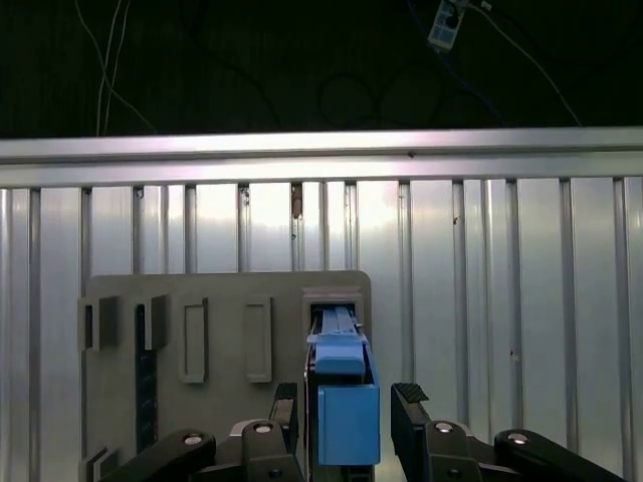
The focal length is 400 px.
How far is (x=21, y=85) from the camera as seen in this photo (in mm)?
1173

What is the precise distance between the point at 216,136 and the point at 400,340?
0.660ft

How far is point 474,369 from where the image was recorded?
291 mm

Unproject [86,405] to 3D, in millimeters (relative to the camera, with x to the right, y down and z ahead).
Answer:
(-173, 118, 293)

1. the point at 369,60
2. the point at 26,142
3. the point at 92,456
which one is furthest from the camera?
the point at 369,60

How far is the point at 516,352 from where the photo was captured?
292 mm

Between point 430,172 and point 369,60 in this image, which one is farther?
point 369,60

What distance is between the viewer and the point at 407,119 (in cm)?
112.5

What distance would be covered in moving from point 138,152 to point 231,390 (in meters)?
0.19

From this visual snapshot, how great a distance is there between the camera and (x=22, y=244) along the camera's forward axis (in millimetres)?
299

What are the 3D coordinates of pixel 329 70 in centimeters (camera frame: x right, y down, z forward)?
(2.6, -50.6, 114.0)

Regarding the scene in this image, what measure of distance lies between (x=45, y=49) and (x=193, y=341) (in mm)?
1334

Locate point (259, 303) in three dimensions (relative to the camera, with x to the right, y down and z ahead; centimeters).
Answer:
(-4.2, 3.9, 27.7)

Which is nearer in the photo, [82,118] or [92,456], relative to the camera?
[92,456]

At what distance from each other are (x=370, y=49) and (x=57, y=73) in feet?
3.05

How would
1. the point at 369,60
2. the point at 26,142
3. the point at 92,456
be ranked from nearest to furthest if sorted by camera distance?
the point at 92,456 < the point at 26,142 < the point at 369,60

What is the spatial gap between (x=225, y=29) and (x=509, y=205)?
1129 mm

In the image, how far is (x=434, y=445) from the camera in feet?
0.34

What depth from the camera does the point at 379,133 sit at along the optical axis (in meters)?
0.30

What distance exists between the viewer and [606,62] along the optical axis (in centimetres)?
113.3

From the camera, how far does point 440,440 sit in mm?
107

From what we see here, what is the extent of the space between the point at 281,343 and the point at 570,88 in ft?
4.09

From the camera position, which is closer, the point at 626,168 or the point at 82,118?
the point at 626,168
